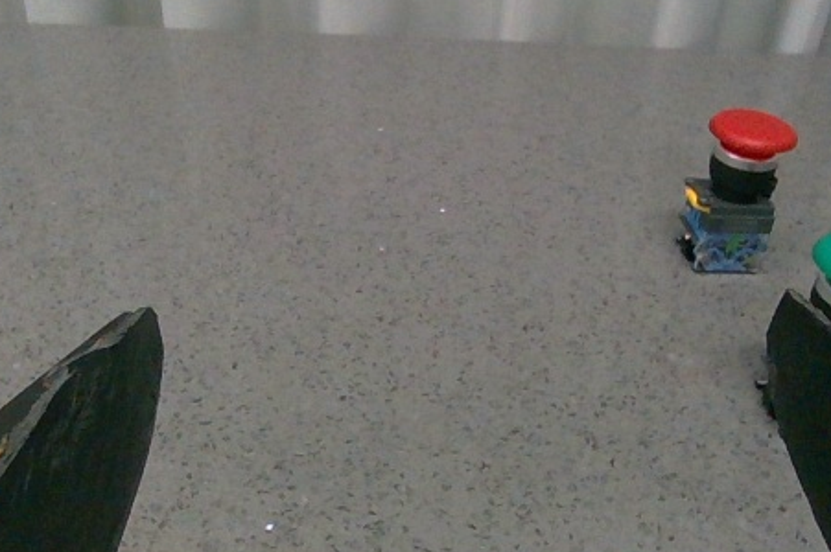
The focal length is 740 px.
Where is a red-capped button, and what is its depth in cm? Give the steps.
Position in the image: (750, 133)
Endpoints: (713, 135), (796, 135)
Apparent span = 796 - 713 = 83 px
Actual span ≈ 3.6 cm
Depth = focal length × actual span / apparent span = 740 × 3.6 / 83 = 32.1 cm
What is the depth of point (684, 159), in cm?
47.4
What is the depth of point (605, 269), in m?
0.368
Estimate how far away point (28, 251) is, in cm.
37.1
